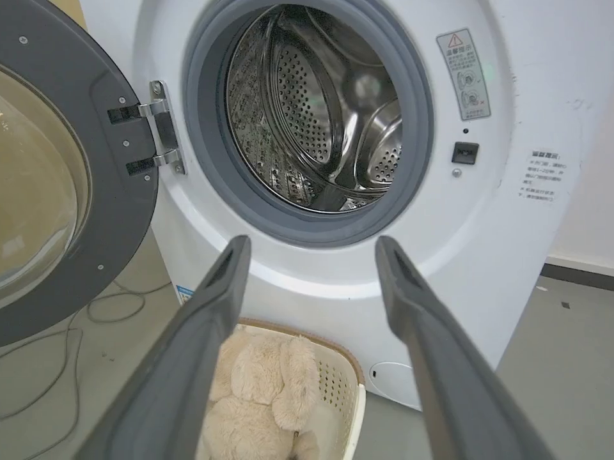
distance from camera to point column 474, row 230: 13.3 in
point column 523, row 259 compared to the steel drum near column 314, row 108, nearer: point column 523, row 259
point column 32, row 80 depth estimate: 13.3 in
